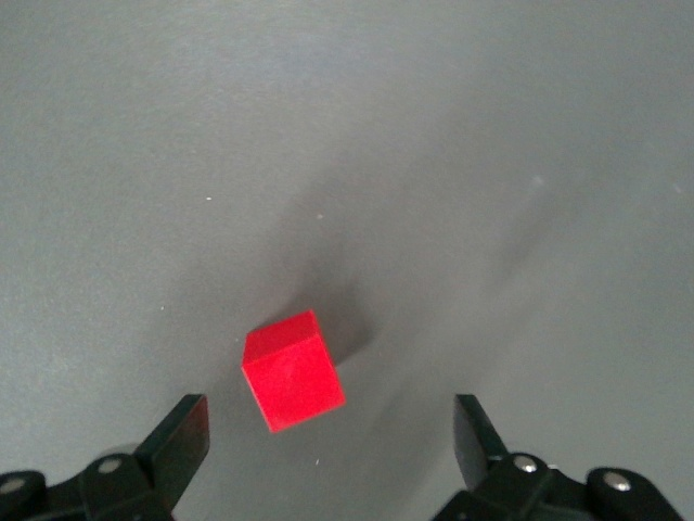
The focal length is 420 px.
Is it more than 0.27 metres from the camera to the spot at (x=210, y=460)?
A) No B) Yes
A)
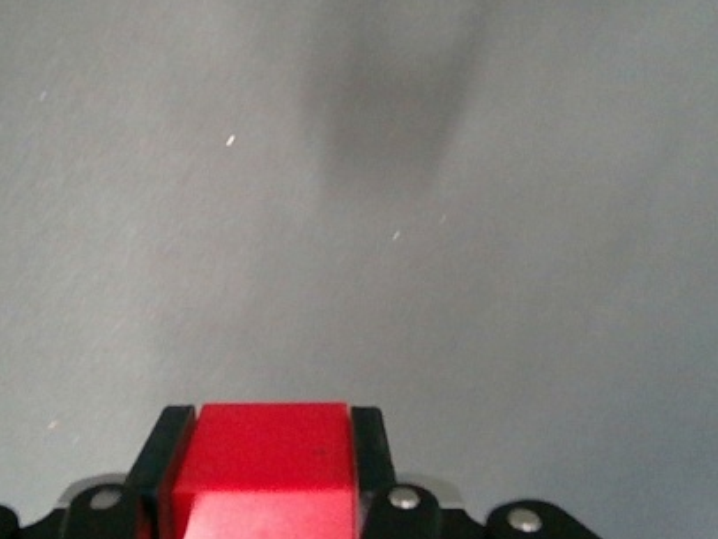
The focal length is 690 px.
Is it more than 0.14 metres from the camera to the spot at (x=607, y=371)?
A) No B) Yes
B)
